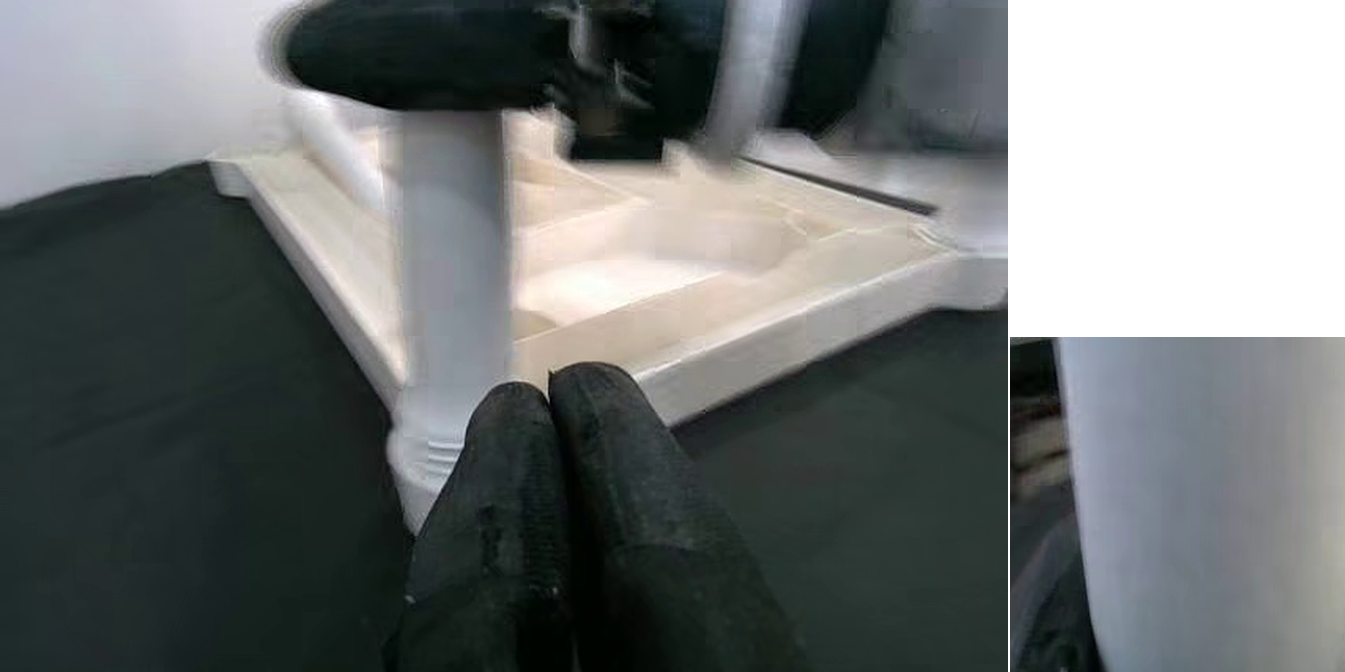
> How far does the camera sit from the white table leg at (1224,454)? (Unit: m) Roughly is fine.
About 0.05 meters.
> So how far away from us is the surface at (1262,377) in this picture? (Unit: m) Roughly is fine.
About 0.05 meters.
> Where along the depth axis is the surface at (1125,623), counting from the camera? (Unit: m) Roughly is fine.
About 0.06 meters.
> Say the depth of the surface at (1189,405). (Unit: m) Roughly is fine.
About 0.05 meters.
